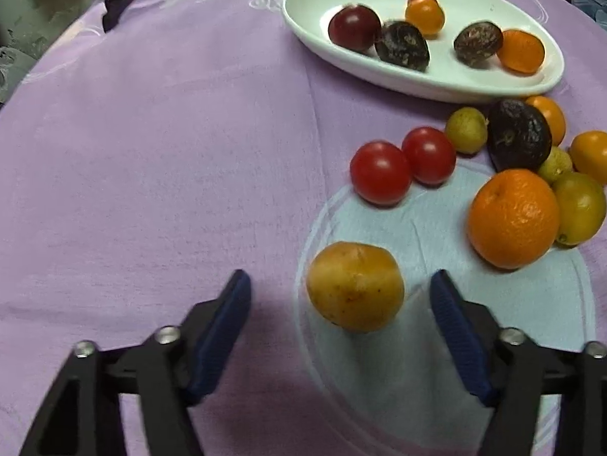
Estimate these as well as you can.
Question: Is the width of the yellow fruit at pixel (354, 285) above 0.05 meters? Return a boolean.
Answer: False

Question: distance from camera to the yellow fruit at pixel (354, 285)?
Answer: Around 0.102 meters.

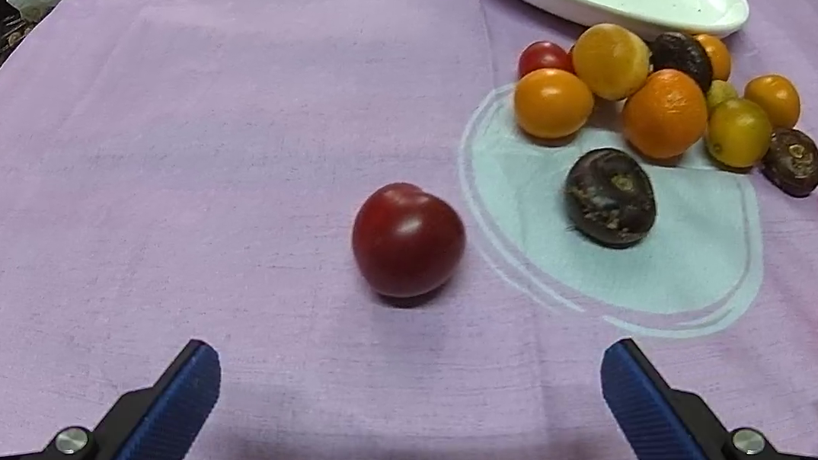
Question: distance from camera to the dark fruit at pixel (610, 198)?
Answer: Around 0.175 meters.

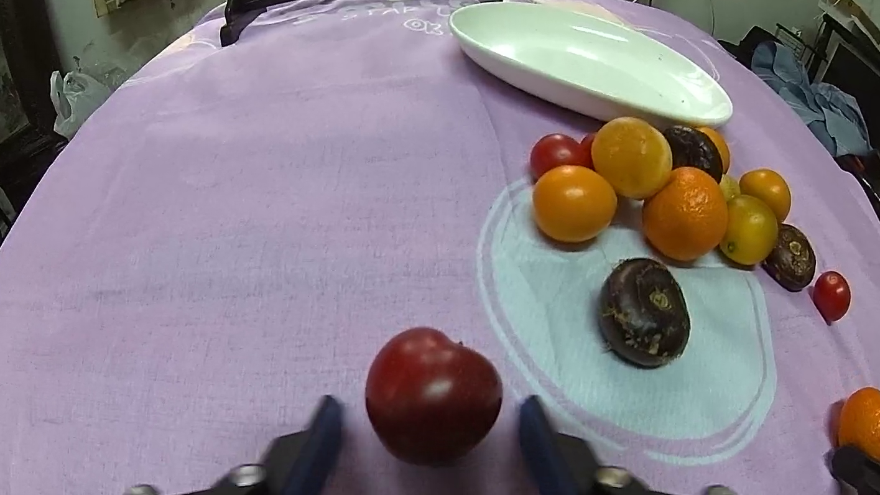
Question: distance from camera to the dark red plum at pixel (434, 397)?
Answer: Around 0.092 meters.

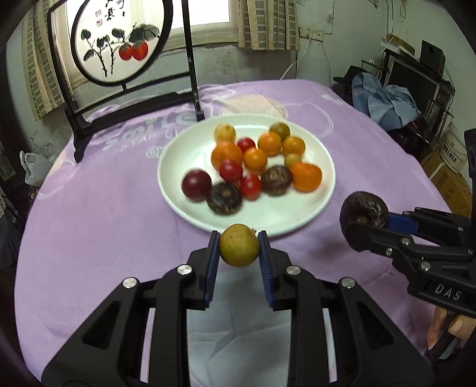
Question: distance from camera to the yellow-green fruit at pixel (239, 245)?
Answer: Around 0.105 meters.

